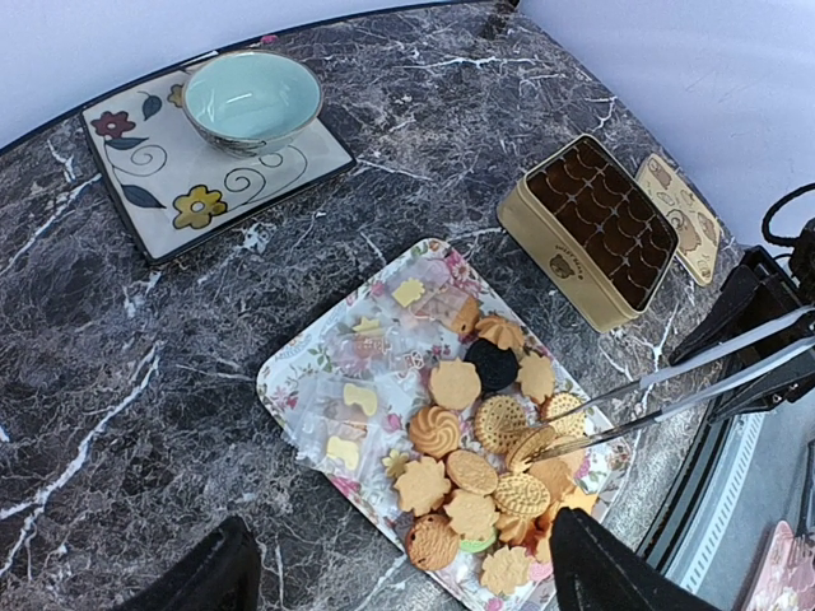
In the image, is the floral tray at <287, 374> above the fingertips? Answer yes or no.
Yes

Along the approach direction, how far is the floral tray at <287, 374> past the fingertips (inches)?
7.8

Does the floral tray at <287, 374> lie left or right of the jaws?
left

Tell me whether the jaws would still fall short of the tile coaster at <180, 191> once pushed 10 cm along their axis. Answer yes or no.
Yes

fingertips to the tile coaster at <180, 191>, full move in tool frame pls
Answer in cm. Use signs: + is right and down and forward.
-18.9, -4.2, 28.2

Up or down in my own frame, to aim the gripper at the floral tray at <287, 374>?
down

